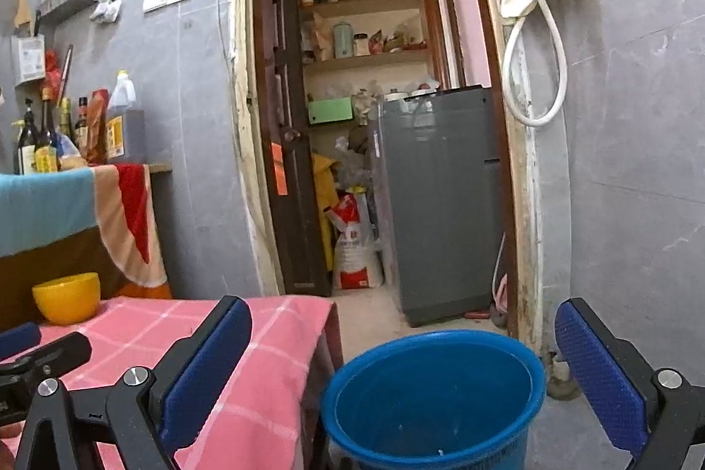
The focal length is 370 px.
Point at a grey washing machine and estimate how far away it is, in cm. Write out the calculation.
Position in the image: (433, 151)
Endpoints: (425, 95), (456, 315)
Size in pixels = √((456 − 425)² + (315 − 95)²) = 222 px
True size ≈ 83.2 cm
Distance from the camera = focal length × true size / size in pixels = 370 × 83.2 / 222 = 138.7 cm
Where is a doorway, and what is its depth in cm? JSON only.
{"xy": [288, 138], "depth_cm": 164.0}
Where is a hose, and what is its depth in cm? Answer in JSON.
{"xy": [513, 106], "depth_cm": 77.6}
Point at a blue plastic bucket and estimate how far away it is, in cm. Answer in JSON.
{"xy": [433, 414], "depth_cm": 50.7}
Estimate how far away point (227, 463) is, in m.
0.194
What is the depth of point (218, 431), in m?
0.218
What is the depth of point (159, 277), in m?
0.691
